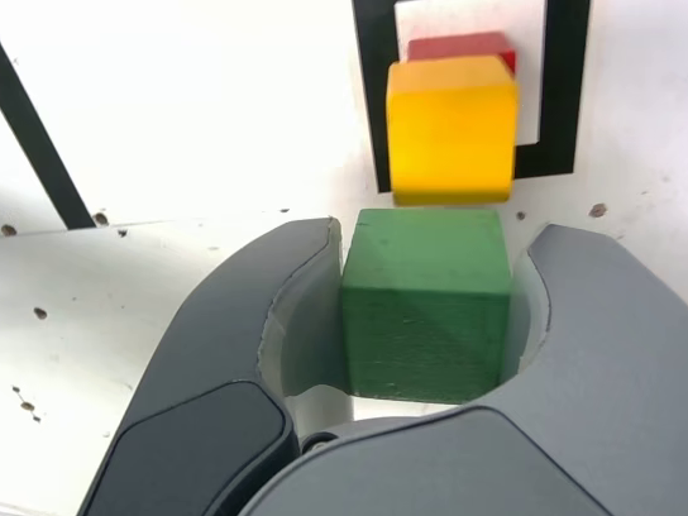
Based on this photo, what's the distance between the spot at (557, 153) and the yellow cube near (453, 130)? -> Close to 11.2 centimetres.
Which of the two, the spot at (115, 349) or the spot at (318, 143), is further from the camera? -> The spot at (115, 349) is farther.
